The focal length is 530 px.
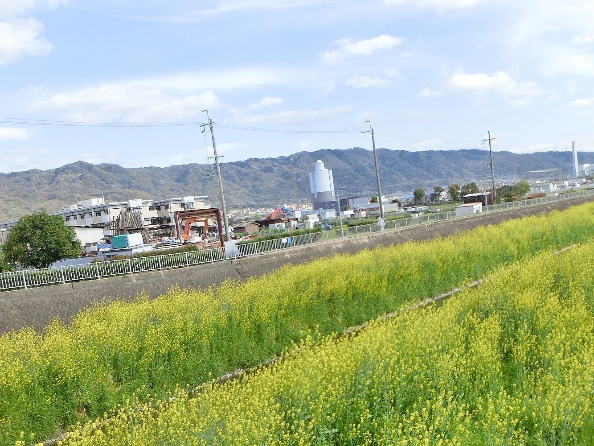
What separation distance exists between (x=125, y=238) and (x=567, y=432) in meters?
33.7

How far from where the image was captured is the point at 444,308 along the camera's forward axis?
10.2 m

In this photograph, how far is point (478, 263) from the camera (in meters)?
20.8

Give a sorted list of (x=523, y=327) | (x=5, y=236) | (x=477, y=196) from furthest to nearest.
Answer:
1. (x=477, y=196)
2. (x=5, y=236)
3. (x=523, y=327)

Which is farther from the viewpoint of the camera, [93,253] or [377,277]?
[93,253]

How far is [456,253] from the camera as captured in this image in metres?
20.6

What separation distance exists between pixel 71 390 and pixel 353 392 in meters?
5.99

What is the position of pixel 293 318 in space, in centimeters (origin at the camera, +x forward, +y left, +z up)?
(1460, 8, -261)

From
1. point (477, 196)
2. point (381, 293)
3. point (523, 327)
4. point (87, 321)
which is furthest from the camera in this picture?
point (477, 196)

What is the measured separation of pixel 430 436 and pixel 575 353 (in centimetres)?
336

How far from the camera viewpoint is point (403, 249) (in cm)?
2080

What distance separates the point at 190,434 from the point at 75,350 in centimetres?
574

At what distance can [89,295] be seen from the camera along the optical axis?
17.6m

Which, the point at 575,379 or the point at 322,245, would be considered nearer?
the point at 575,379

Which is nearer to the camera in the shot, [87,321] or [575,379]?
[575,379]

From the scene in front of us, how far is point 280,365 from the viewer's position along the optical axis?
8.32 metres

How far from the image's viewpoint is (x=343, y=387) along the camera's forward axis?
7.10 m

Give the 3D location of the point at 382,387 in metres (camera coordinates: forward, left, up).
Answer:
(7.23, -1.18, -2.27)

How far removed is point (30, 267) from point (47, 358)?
2099 centimetres

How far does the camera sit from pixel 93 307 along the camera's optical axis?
1667 centimetres

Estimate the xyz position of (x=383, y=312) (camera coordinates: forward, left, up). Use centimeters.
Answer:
(1627, -268, -279)

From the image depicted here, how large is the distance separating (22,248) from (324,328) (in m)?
20.4

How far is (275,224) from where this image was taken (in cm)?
5709
